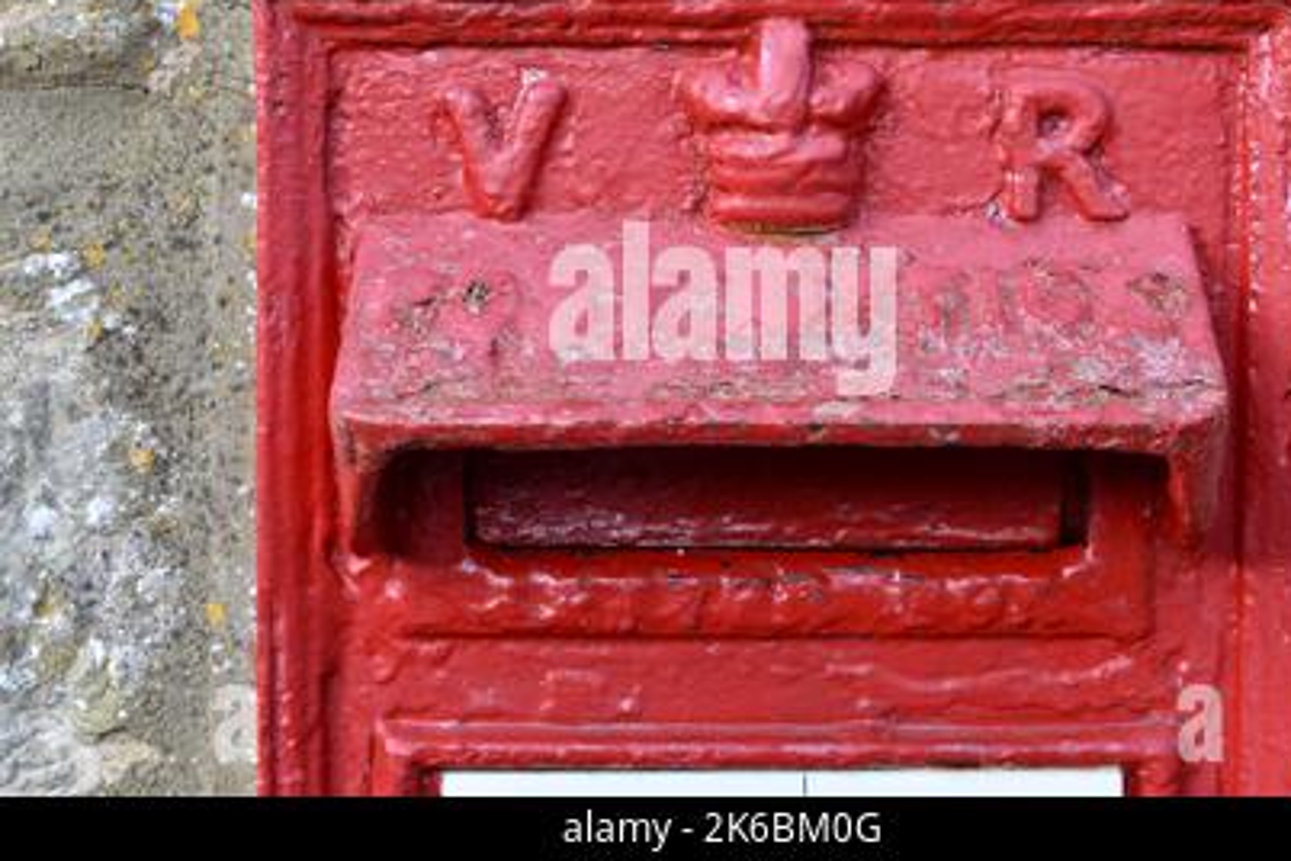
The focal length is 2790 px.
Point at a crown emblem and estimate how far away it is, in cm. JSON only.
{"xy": [781, 133], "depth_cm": 65.8}
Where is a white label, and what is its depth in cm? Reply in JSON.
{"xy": [794, 782], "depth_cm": 67.7}
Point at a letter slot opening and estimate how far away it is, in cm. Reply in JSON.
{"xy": [778, 499], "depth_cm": 66.9}
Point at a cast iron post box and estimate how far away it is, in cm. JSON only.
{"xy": [788, 380], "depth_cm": 62.6}
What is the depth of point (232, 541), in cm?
69.4
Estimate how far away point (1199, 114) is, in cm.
67.2
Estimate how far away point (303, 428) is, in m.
0.673
